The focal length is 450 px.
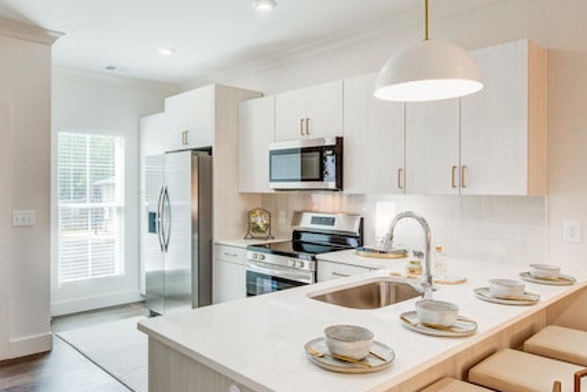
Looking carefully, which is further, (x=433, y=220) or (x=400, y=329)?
(x=433, y=220)

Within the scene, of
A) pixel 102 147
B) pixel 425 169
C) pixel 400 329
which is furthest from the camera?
pixel 102 147

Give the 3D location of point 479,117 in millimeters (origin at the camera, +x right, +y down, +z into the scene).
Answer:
(1092, -474, 2848)

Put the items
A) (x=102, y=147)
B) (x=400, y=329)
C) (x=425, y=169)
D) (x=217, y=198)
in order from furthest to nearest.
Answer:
(x=102, y=147), (x=217, y=198), (x=425, y=169), (x=400, y=329)

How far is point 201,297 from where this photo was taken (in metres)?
4.20

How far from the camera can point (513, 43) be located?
2715 mm

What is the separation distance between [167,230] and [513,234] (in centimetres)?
294

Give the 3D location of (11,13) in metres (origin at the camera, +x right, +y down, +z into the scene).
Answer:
(-2.09, -1.36, 3.08)

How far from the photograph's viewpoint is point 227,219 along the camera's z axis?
426cm

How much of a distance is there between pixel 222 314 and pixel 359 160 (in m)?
1.93

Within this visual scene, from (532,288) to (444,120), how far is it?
1.10m

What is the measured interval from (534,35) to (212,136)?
8.41 ft

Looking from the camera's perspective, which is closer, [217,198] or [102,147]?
[217,198]

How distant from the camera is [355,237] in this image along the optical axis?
149 inches

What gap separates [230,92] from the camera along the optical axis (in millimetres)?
4259

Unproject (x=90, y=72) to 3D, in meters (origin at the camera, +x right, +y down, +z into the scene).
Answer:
(-2.26, -1.37, 4.75)

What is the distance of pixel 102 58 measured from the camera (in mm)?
4291

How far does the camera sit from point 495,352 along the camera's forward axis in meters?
2.36

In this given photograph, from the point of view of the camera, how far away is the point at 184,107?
4.44 meters

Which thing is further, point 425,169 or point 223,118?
point 223,118

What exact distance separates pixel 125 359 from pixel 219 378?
2476 millimetres

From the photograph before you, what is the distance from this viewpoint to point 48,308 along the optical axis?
367 cm

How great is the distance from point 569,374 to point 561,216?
1130 millimetres
